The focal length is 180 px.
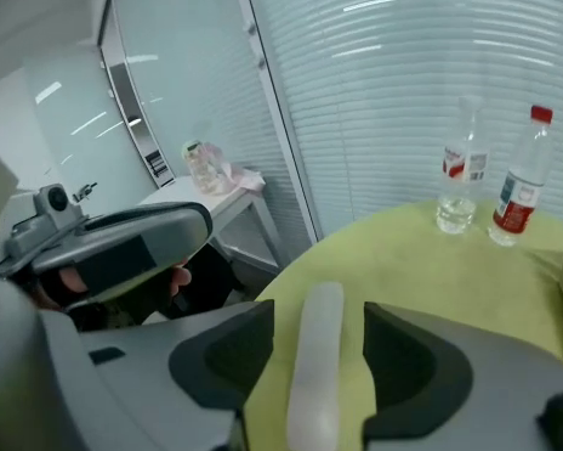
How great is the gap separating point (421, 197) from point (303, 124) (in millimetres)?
398

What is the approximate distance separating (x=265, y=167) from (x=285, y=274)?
0.487 metres

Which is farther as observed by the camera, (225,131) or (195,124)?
(195,124)

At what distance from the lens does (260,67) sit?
15.63 inches

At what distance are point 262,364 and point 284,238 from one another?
868mm

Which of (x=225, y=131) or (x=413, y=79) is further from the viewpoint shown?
(x=225, y=131)

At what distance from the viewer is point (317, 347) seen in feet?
0.608

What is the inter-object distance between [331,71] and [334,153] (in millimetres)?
224

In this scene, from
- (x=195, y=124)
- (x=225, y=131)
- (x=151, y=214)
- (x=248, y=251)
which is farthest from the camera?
(x=248, y=251)

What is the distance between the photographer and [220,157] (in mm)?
656

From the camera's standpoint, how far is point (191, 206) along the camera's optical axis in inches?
4.48

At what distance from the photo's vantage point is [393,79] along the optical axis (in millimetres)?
274

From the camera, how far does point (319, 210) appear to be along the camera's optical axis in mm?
678

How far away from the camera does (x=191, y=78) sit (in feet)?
1.935

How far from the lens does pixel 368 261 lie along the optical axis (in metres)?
0.278

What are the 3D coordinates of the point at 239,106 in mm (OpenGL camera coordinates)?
(-156, 400, -558)

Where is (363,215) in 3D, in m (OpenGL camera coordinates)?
(0.274, 0.031, -0.570)

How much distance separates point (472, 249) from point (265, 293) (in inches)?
14.32

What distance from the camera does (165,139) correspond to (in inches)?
40.55

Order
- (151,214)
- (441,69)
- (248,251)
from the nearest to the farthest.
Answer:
(151,214) < (441,69) < (248,251)

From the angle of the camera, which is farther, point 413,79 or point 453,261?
point 413,79

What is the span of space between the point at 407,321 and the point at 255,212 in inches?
26.61

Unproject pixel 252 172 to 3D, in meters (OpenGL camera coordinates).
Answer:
(-0.111, 0.199, -0.676)
